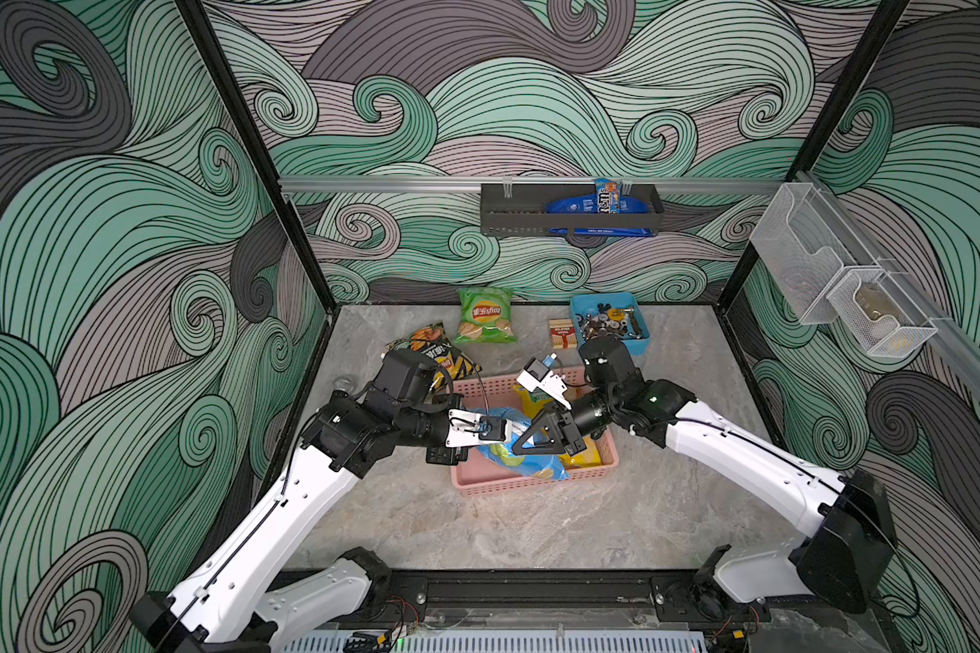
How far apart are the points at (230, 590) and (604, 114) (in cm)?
97.0
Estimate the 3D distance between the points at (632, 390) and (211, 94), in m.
0.940
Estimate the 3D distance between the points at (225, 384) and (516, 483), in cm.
61.4
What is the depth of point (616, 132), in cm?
89.8
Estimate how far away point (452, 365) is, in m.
1.017
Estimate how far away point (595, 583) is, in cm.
77.7
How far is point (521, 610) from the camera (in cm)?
73.3
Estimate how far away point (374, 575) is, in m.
0.638
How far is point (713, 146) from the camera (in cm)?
92.4
